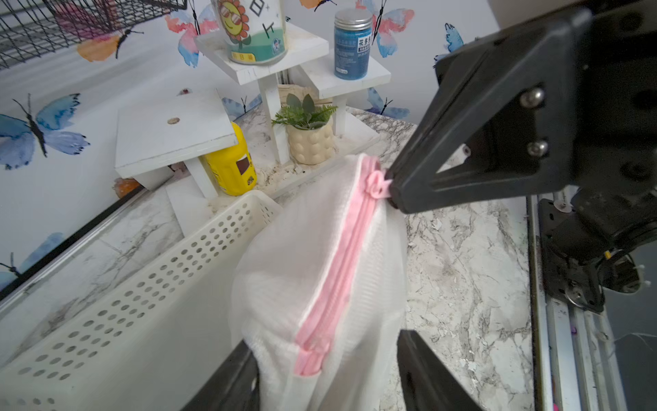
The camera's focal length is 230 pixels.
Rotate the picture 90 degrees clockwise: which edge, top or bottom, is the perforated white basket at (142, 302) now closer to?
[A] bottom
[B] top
B
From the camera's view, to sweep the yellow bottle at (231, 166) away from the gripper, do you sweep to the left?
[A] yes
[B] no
A
